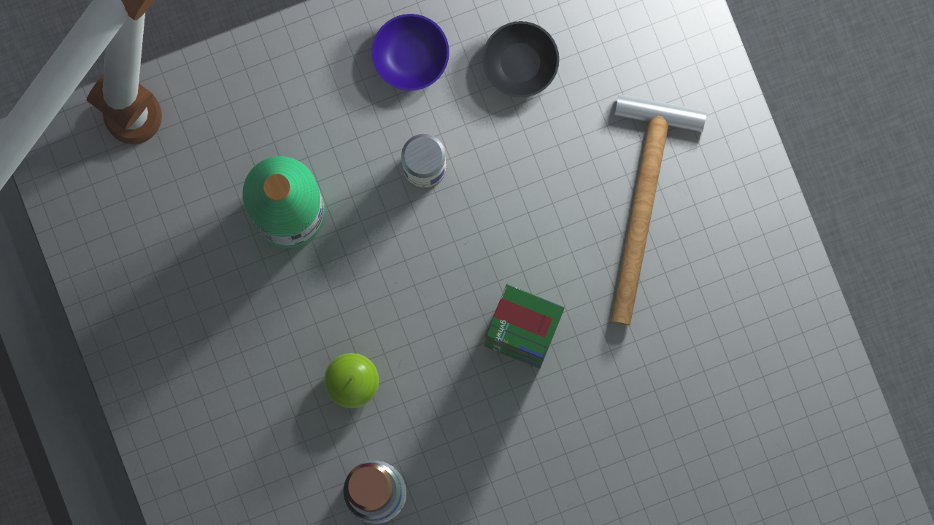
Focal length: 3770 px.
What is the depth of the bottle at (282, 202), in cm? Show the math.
Real span ≈ 8.6 cm
Opposite edges: (250, 215), (318, 188)
Span in the image = √((318 - 250)² + (215 - 188)²) = 73 px
Depth = focal length · real span / span in the image = 3770 · 8.6 / 73 = 444.1 cm
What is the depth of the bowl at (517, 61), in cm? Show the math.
Real span ≈ 9.3 cm
Opposite edges: (494, 86), (547, 32)
Span in the image = √((547 - 494)² + (86 - 32)²) = 76 px
Depth = focal length · real span / span in the image = 3770 · 9.3 / 76 = 461.3 cm
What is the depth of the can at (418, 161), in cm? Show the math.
Real span ≈ 5.1 cm
Opposite edges: (402, 161), (445, 161)
Span in the image = 445 - 402 = 43 px
Depth = focal length · real span / span in the image = 3770 · 5.1 / 43 = 447.1 cm
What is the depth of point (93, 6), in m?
4.003
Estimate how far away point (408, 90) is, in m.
4.616
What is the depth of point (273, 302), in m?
4.626
